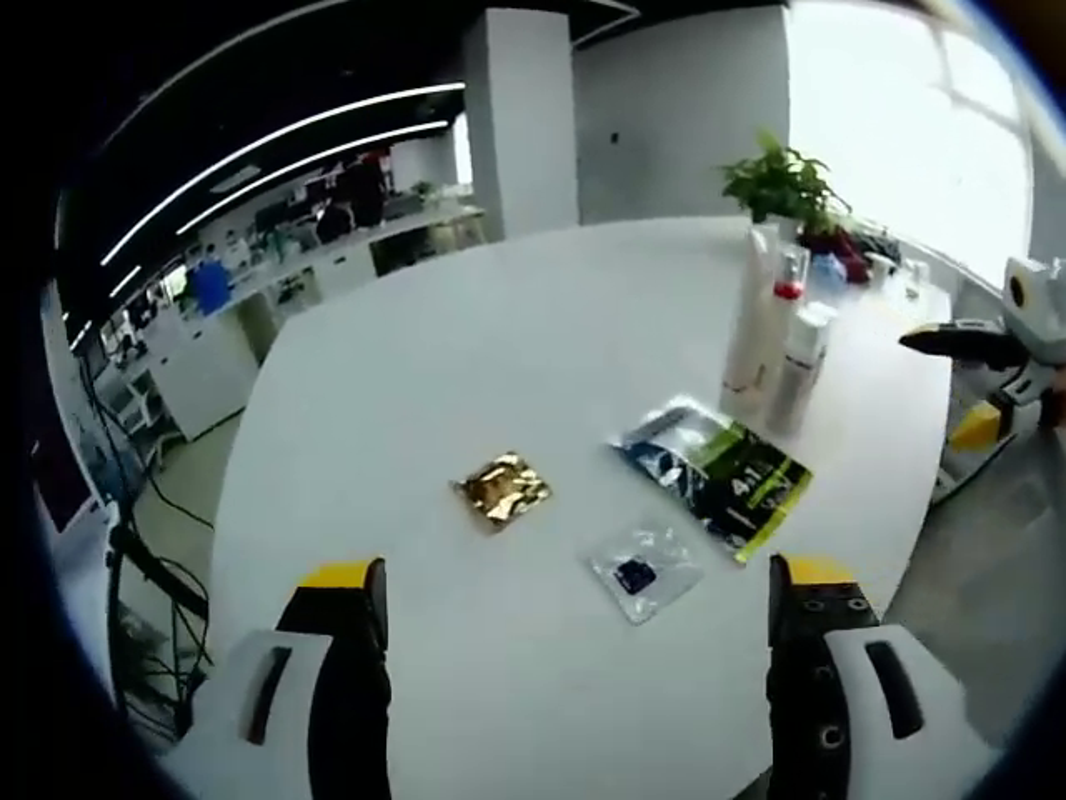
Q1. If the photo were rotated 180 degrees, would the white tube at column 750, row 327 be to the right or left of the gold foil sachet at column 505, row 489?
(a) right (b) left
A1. (b) left

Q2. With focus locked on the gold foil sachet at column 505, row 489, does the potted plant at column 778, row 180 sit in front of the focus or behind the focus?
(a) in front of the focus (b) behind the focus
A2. (b) behind the focus

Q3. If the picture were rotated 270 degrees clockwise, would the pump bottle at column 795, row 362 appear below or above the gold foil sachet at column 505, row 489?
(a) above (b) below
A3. (a) above

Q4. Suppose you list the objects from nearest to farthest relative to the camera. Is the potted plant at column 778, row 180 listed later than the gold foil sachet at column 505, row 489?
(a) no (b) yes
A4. (b) yes

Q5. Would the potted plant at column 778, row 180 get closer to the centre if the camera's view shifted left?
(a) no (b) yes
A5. (a) no

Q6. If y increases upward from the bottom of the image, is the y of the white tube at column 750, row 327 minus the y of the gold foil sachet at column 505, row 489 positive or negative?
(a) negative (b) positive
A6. (b) positive

